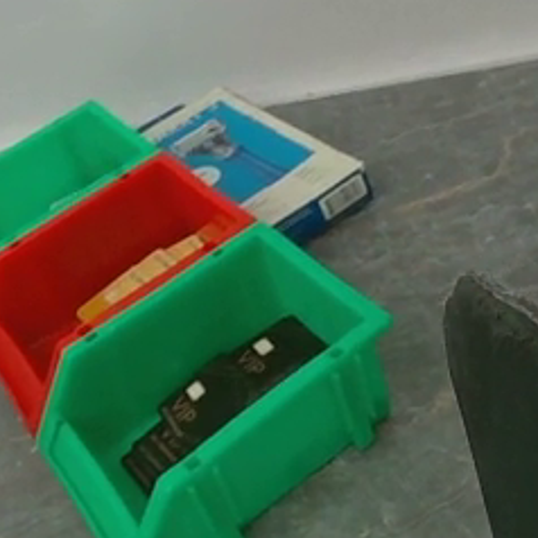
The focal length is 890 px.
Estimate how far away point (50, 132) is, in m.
0.70
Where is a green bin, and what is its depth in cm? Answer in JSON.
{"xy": [118, 374], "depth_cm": 51.0}
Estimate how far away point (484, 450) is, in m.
0.13
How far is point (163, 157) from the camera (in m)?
0.61
